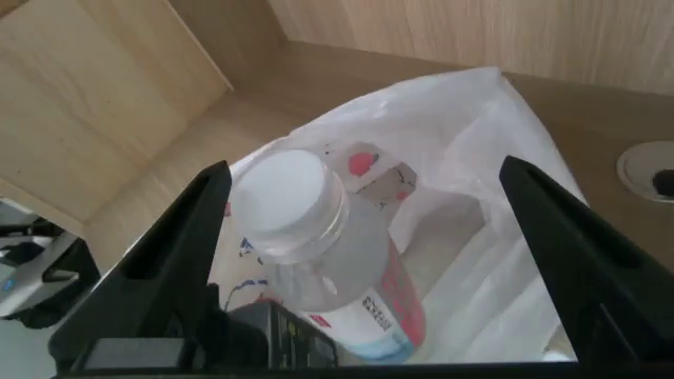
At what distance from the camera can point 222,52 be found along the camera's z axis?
1.886 feet

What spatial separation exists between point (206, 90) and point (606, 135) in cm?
57.0

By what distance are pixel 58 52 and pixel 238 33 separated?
0.25 m

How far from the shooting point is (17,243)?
1.43m

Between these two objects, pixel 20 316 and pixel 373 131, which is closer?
pixel 373 131

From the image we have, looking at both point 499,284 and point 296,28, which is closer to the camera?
point 499,284

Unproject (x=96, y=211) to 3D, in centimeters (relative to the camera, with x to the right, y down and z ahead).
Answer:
(-38.4, 3.6, 54.8)

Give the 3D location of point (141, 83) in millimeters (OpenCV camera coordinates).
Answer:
(-301, -163, 530)

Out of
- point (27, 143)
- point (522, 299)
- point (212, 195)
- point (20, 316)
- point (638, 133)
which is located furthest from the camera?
point (20, 316)

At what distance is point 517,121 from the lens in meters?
0.22

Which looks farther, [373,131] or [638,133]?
[638,133]

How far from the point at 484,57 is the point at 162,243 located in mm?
419

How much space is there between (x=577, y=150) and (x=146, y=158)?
1.992 ft

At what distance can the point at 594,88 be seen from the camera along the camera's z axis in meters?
0.34

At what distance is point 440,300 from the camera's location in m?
0.26

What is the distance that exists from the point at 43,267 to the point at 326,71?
58.11 inches

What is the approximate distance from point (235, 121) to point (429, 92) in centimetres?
40.8

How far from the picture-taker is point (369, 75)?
51.6 cm

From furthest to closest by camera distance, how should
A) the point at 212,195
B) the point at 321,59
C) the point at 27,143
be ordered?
1. the point at 321,59
2. the point at 27,143
3. the point at 212,195

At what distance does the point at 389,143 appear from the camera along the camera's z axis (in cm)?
25.9

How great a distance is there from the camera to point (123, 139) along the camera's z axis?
21.48 inches

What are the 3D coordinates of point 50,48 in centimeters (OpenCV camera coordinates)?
(-37.4, -18.3, 44.7)

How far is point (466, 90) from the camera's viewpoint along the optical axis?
219 mm
